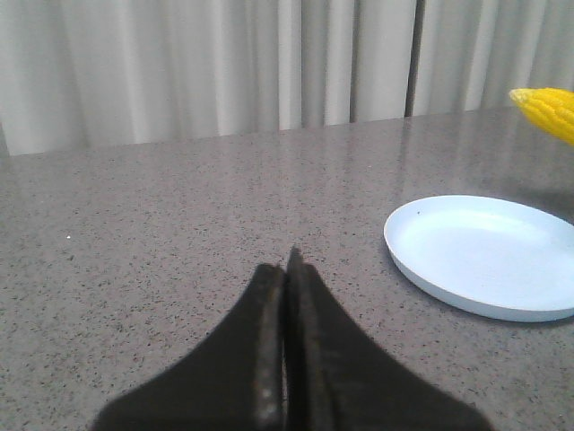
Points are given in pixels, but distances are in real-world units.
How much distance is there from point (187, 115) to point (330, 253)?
428 millimetres

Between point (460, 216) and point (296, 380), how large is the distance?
0.419 metres

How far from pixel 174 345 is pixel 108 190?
30.1 cm

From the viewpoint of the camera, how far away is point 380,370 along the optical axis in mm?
71

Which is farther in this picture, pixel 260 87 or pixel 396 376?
pixel 260 87

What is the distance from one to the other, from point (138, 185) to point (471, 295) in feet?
1.347

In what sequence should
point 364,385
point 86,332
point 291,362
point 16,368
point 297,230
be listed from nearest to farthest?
1. point 364,385
2. point 291,362
3. point 16,368
4. point 86,332
5. point 297,230

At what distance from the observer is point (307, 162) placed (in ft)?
2.087

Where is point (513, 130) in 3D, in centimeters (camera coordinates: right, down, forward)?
(38.5, -11.1, 75.6)

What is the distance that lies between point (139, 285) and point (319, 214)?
0.675 ft

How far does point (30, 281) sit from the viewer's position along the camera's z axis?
0.386 meters

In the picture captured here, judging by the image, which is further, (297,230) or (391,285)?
(297,230)

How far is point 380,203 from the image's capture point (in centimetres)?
51.4

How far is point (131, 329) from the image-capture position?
32.9 centimetres

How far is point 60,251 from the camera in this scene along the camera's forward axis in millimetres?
429

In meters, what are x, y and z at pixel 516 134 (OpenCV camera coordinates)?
(0.379, -0.102, 0.736)

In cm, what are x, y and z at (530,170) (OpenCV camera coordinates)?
(32.7, -3.4, 59.7)

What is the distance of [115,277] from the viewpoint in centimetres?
38.9

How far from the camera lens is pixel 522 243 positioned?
0.425 meters

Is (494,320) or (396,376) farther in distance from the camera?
(494,320)

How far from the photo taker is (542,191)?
1.760ft

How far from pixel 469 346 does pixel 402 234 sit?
0.140 meters

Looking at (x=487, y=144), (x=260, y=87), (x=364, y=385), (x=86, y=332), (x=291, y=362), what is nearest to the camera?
(x=364, y=385)
